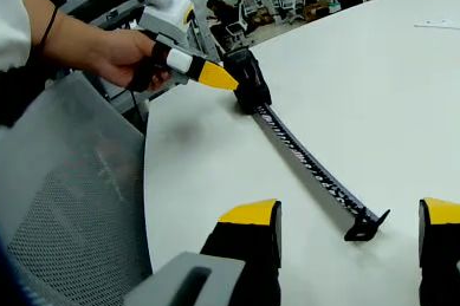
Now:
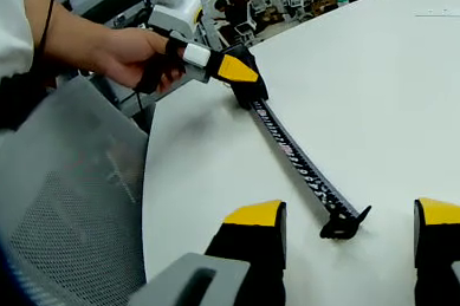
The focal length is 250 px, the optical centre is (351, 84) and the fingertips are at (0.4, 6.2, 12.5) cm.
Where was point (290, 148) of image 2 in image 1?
[301, 154]
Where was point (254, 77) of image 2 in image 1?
[257, 81]
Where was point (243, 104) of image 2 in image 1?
[245, 109]
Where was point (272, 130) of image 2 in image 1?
[280, 136]
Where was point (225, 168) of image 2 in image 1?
[231, 170]
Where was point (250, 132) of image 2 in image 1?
[253, 135]
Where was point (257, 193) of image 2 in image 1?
[258, 193]
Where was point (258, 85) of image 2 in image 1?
[261, 90]
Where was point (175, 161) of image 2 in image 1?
[175, 161]
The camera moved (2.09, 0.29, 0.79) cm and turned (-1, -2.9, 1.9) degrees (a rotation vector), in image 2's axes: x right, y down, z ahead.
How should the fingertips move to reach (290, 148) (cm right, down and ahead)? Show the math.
Same point in image 1: (301, 154)
Lens distortion: small
Corrected for the turn = (301, 154) rotated by (1, 2.9, -1.9) degrees = (316, 150)
Shift in x = 316 - 290 = 26 px
Pixels from centre = 316 - 351 = -35 px
Depth = (focal length · move right - pixels from centre · move ahead) / shift = (250 · 2.09 - (-35) · 0.79) / 26 = (522.5 - (-27.65)) / 26 = 550.15 / 26 = 21.2 cm
Right of the camera ≈ -5.4 cm
Down from the camera ≈ 5.6 cm
From the fingertips = (right, down, depth) - fingertips = (-5.4, 5.6, 21.2) - (0.4, 6.2, 12.5) = (-5.8, -0.6, 8.7) cm
Between the fingers? no
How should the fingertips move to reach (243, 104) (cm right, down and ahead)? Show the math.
Same point in image 1: (245, 109)
Lens distortion: small
Corrected for the turn = (245, 109) rotated by (1, 2.9, -1.9) degrees = (261, 107)
Shift in x = 261 - 243 = 18 px
Pixels from centre = 261 - 351 = -90 px
Depth = (focal length · move right - pixels from centre · move ahead) / shift = (250 · 2.09 - (-90) · 0.79) / 18 = (522.5 - (-71.1)) / 18 = 593.6 / 18 = 33.0 cm
Right of the camera ≈ -15.3 cm
Down from the camera ≈ 2.8 cm
From the fingertips = (right, down, depth) - fingertips = (-15.3, 2.8, 33.0) - (0.4, 6.2, 12.5) = (-15.7, -3.4, 20.5) cm
Between the fingers? no
